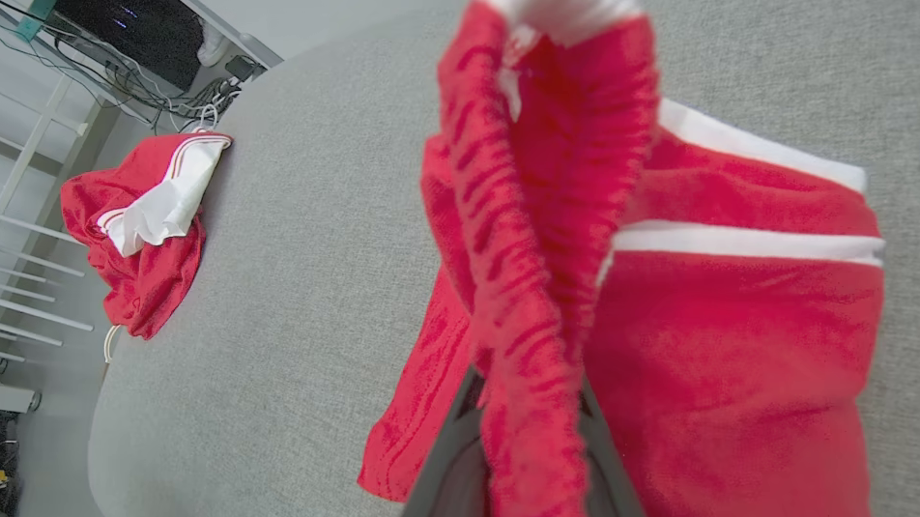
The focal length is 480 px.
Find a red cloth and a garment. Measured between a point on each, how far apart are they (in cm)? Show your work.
Red cloth: pixel (723, 341), depth ~ 13.7 cm
Garment: pixel (134, 266), depth ~ 42.3 cm
Difference in the image plane ~ 40.4 cm
Depth difference = 42.3 - 13.7 = 28.6 cm
Straight-line distance = sqrt(difference in the image plane**2 + depth difference**2) = sqrt(40.4**2 + 28.6**2) = 49.5 cm
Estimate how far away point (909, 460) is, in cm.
12.6
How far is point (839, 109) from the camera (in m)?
0.167
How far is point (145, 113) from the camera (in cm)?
190.5
